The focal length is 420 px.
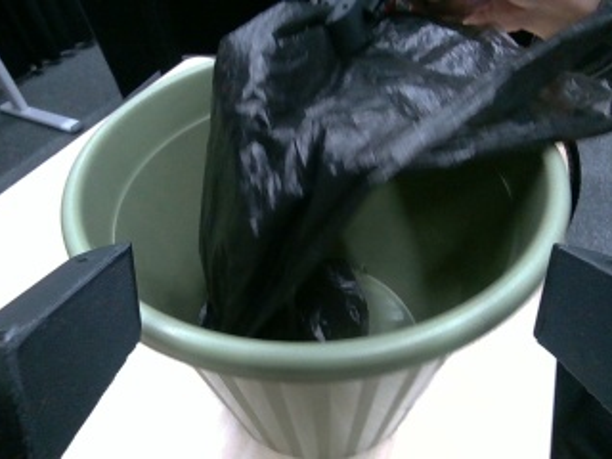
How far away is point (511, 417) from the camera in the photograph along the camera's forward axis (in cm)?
29.0

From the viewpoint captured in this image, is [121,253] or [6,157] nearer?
[121,253]

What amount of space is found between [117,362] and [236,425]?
24.6cm

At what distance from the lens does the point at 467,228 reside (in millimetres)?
249

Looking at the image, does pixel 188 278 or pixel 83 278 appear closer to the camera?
pixel 83 278

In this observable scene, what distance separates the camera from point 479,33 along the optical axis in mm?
211

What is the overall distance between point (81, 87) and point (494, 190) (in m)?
2.340

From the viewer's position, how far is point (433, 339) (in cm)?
12.2

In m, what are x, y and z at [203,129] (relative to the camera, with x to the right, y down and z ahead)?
(-0.067, -0.065, 0.269)

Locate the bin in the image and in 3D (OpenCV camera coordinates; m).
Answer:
(85, 180), at (-0.100, -0.022, 0.186)

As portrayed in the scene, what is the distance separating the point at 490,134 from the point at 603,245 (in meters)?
1.228

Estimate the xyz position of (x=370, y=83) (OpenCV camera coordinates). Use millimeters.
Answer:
(29, -68, 192)

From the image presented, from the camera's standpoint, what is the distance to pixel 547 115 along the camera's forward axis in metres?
0.175

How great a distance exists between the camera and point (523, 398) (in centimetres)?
29.8

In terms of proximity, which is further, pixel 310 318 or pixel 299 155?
pixel 310 318

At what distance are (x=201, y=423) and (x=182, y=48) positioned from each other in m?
1.724

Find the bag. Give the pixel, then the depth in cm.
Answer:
(306, 144), 16.4 cm

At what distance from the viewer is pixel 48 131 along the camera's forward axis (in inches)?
71.40

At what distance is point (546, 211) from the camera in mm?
157
